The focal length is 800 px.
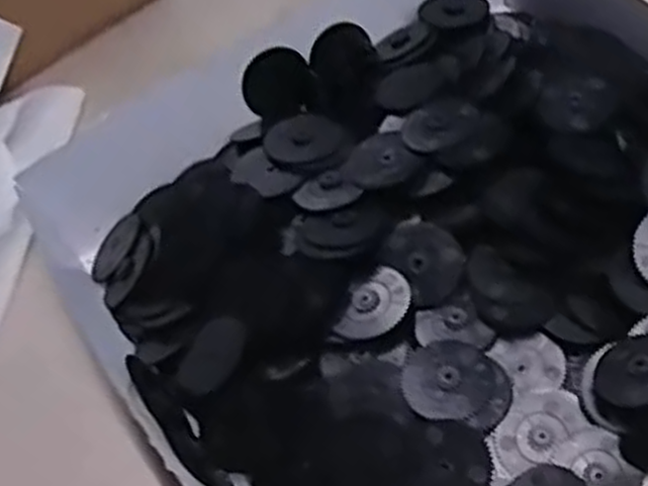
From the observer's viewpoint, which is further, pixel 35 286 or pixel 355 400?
pixel 35 286

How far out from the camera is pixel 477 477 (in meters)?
0.21

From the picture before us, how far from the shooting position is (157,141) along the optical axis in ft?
1.02

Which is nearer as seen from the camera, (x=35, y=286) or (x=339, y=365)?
(x=339, y=365)

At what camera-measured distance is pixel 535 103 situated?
0.875ft

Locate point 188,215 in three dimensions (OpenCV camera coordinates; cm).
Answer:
(-4.2, -0.8, 29.1)

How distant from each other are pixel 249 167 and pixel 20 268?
0.09 meters

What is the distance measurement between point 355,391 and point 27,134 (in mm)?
192

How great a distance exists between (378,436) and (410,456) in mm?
11

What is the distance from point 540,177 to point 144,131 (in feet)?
0.46

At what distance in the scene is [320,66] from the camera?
314 millimetres

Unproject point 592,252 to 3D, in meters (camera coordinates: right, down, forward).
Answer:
(0.082, 0.002, 0.237)

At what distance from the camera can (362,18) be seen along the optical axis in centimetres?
32.1

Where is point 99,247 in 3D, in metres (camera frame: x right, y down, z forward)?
(-0.076, 0.004, 0.316)

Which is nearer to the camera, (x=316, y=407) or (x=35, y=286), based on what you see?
(x=316, y=407)

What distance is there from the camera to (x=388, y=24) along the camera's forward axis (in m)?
0.33

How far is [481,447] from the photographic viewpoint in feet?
0.72

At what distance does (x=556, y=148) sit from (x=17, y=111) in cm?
21.6

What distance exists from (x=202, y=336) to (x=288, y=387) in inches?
1.34

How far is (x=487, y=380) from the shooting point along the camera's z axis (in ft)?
0.75

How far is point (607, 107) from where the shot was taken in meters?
0.26
